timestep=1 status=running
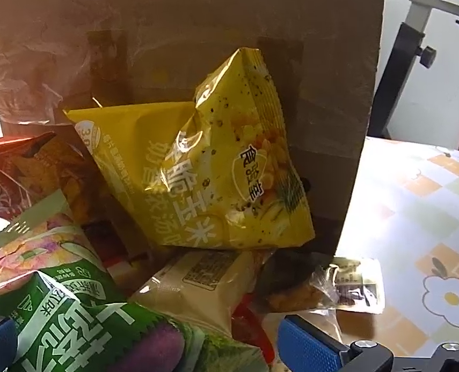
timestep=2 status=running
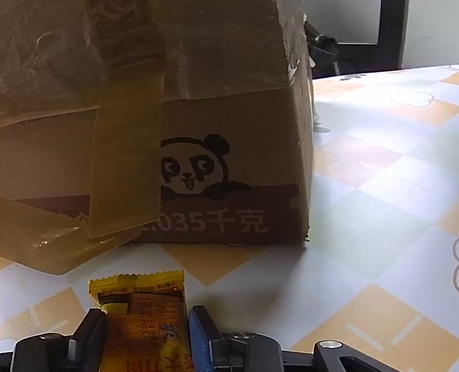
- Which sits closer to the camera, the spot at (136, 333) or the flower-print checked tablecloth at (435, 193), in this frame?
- the spot at (136, 333)
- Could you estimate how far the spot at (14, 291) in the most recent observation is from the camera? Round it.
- about 21 cm
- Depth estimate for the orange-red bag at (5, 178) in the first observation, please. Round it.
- about 22 cm
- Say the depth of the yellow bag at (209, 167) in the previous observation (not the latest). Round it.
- about 20 cm
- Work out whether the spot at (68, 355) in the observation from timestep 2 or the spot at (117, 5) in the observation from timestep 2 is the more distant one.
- the spot at (117, 5) in the observation from timestep 2
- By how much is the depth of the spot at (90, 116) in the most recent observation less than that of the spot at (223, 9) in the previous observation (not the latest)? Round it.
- 4 cm
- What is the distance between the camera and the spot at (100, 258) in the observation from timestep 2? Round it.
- about 22 cm
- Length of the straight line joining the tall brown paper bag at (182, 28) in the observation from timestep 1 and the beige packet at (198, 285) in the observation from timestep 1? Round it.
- about 15 cm
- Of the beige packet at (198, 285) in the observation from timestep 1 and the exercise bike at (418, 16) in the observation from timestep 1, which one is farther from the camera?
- the exercise bike
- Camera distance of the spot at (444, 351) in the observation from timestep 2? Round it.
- about 13 cm
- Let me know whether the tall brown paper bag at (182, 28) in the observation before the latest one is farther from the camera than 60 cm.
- no
